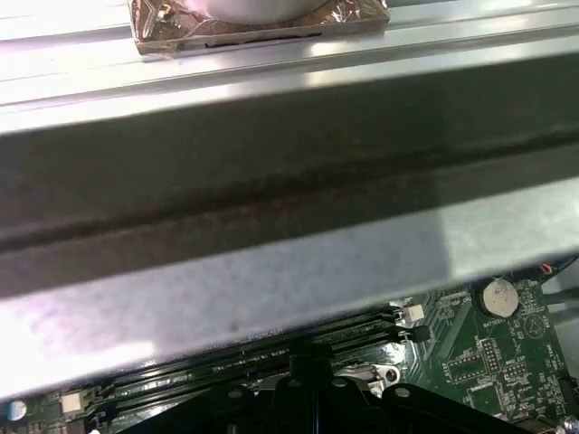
Pixel (129, 380) appears at a camera distance of 16.0 cm.
Pixel (504, 389) is at a depth of 18.4 cm.
In this image, the depth of pixel (378, 31) is roughly 22.2 cm.
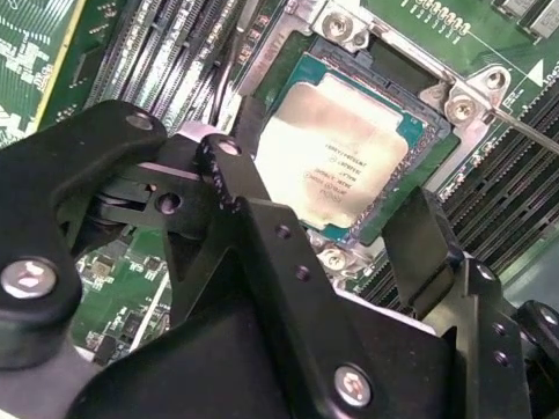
Pixel (448, 361) appears at a camera distance of 8.6 cm.
Pixel (441, 416) is at a depth of 7.4 cm.
In this image, the depth of pixel (432, 313) is roughly 11.1 cm.
